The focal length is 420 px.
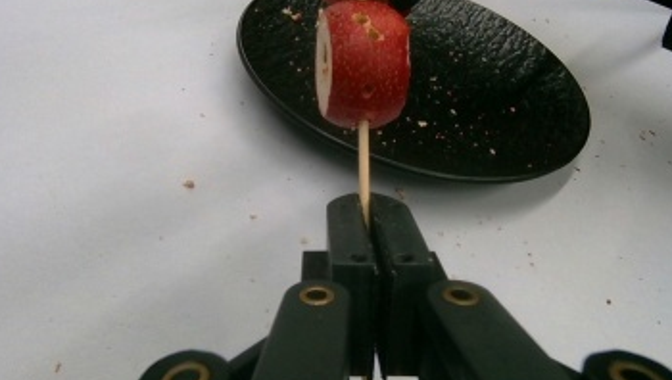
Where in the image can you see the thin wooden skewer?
(361,164)

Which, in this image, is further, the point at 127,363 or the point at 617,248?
the point at 617,248

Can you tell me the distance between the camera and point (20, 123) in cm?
18.5

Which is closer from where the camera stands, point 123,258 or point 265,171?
point 123,258

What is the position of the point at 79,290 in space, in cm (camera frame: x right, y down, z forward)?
(-8.9, 3.5, 14.0)

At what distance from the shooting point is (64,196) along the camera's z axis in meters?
0.16

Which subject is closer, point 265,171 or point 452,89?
point 265,171

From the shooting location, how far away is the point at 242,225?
17.2 cm

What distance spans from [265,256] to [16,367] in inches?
3.40

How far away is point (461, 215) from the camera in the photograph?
7.89 inches

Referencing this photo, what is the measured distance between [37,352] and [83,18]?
0.21 metres

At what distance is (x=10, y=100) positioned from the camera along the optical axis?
7.60 inches

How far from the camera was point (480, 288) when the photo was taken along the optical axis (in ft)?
0.24

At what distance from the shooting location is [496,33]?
0.994 feet

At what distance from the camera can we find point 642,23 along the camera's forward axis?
0.43 metres

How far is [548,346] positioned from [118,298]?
0.16 m

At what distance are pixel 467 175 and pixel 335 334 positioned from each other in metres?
0.14

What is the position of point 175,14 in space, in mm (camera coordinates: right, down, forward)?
(-105, -115, 272)
